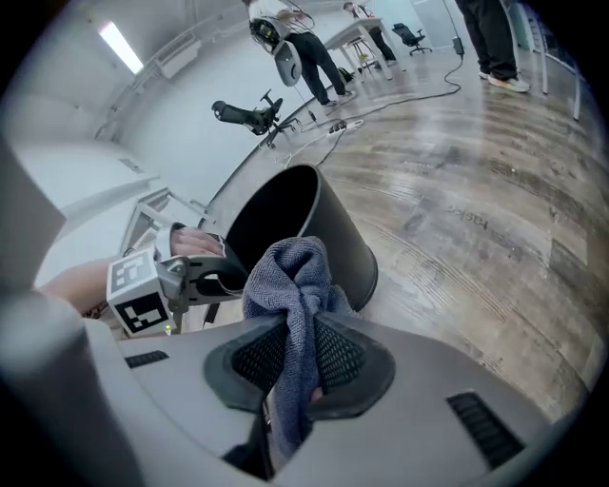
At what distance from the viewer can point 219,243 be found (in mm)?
211

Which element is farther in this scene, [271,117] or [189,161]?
[189,161]

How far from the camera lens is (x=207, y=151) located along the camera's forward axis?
2485 mm

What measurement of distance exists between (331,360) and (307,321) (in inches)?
1.20

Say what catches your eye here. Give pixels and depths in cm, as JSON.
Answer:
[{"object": "cloth", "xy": [295, 284], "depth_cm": 10.5}]

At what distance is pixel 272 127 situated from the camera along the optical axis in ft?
6.430

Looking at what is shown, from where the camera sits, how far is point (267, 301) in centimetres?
9.8

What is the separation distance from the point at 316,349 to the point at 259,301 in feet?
0.186

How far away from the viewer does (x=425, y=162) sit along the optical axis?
33.7 centimetres

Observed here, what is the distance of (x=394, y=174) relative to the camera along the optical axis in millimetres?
397

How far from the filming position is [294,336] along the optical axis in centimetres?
9.1

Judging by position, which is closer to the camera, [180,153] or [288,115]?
[180,153]

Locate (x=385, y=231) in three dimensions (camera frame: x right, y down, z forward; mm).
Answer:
(212, -29, 336)

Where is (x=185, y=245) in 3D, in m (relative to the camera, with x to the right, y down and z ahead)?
(-0.160, 0.004, 0.166)

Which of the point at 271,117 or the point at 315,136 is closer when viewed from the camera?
the point at 315,136

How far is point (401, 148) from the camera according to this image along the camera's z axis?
0.425 metres

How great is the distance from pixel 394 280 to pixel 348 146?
0.691 metres

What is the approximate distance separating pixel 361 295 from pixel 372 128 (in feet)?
2.698
